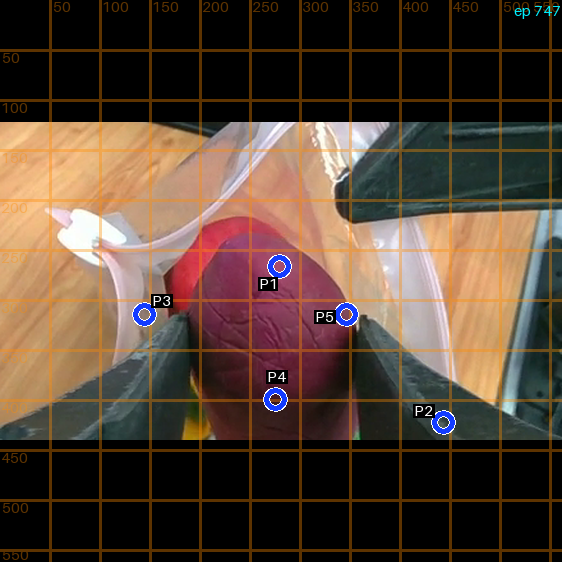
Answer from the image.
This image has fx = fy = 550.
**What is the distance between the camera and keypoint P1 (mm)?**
roughly 135 millimeters

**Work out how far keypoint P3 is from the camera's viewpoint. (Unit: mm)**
roughly 153 millimeters

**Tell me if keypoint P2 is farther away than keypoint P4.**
nope

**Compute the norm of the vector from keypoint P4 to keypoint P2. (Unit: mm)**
roughly 60 millimeters

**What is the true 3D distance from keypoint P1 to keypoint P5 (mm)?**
roughly 22 millimeters

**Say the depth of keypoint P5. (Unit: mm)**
roughly 140 millimeters

